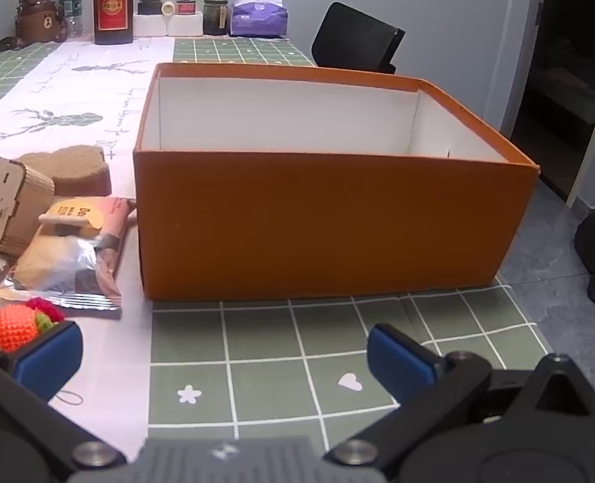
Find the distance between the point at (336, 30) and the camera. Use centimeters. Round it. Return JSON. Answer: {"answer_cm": 96}
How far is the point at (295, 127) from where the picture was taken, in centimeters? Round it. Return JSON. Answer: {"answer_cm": 47}
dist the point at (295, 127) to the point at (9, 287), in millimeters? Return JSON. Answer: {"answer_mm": 329}
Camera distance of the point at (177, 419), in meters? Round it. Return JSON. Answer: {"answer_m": 0.23}
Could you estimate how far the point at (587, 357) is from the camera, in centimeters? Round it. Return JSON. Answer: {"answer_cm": 133}
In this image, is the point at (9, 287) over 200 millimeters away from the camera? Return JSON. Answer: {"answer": true}
